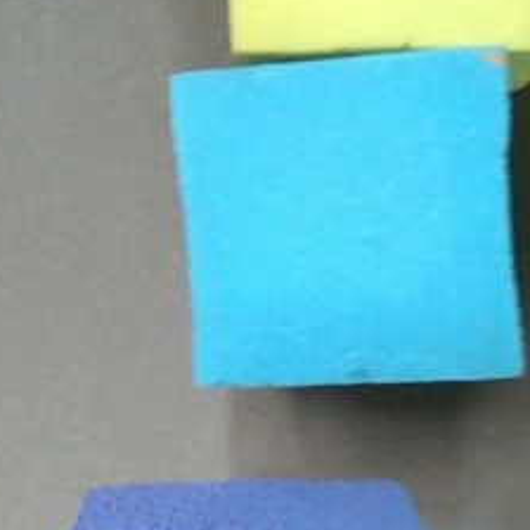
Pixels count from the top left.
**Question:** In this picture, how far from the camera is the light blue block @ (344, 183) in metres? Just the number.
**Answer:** 0.166

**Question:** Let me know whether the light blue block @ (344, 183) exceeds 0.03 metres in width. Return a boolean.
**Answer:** true

